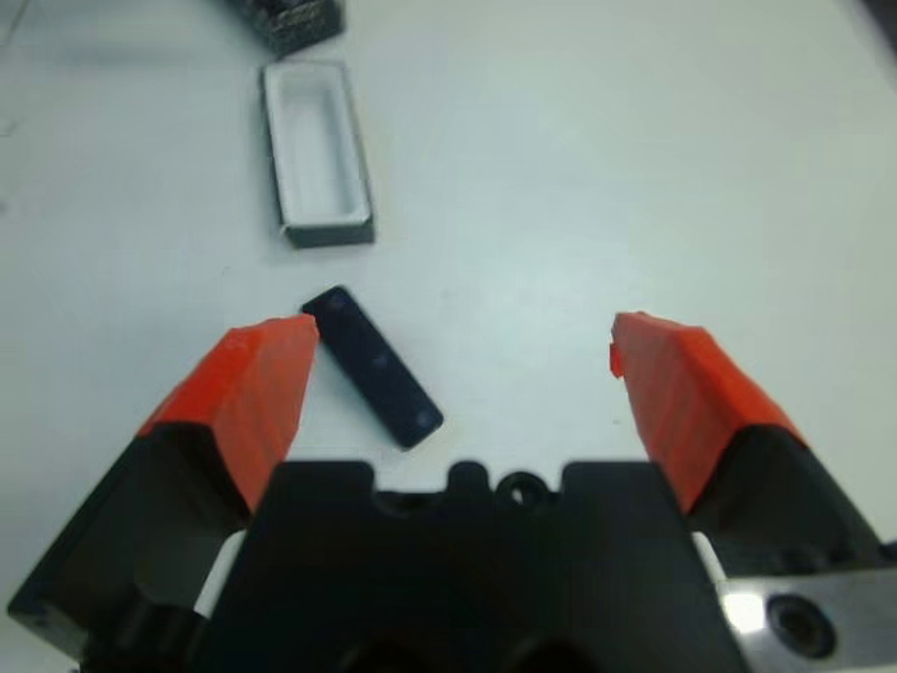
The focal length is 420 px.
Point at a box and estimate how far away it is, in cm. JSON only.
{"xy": [318, 147], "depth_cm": 21.7}
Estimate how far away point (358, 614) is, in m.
0.04
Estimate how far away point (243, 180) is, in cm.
22.4
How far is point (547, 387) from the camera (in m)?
0.23
